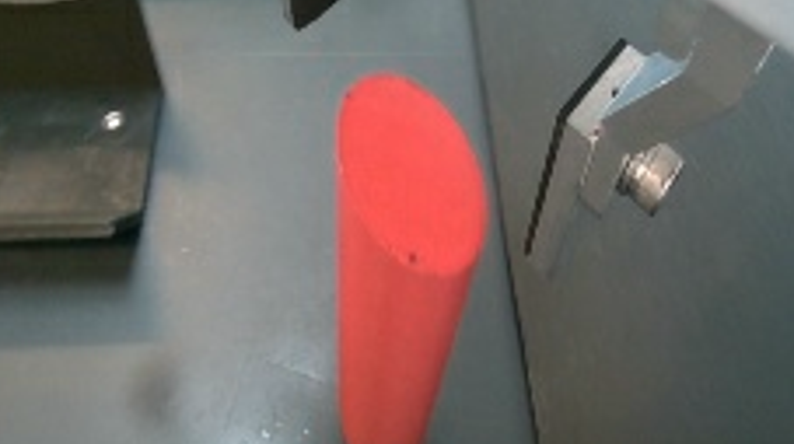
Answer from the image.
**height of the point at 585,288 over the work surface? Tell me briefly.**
It's 3.8 cm up.

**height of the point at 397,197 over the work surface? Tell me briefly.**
Its height is 15.1 cm.

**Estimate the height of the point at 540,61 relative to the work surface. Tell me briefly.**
Its height is 3.9 cm.

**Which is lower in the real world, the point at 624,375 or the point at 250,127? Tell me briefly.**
The point at 250,127 is lower.

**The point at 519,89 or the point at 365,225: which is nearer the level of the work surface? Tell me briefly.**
It's the point at 519,89.

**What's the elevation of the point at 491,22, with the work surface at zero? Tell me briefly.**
Its height is 1.8 cm.

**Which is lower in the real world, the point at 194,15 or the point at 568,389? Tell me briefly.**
It's the point at 194,15.

